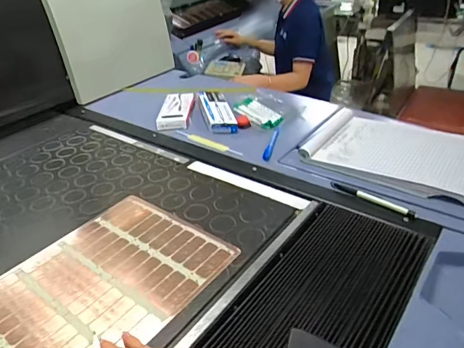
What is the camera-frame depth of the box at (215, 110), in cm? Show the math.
Edge pixels: (209, 91), (225, 133)
True size across the view: about 11.1 cm
Apparent size = sqrt((225 - 209)^2 + (133 - 91)^2) = 45 px
Focal length: about 390 px
Distance from the camera = focal length * true size / apparent size = 390 * 11.1 / 45 = 96.2 cm
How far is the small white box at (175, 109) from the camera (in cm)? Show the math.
Edge pixels: (157, 129), (194, 94)
True size across the view: about 12.9 cm
Apparent size = sqrt((194 - 157)^2 + (129 - 94)^2) = 51 px
Distance from the camera = focal length * true size / apparent size = 390 * 12.9 / 51 = 98.6 cm
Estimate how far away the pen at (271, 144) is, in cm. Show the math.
Edge pixels: (278, 126), (264, 161)
True size across the view: about 7.8 cm
Apparent size = sqrt((278 - 264)^2 + (161 - 126)^2) = 38 px
Distance from the camera = focal length * true size / apparent size = 390 * 7.8 / 38 = 80.1 cm
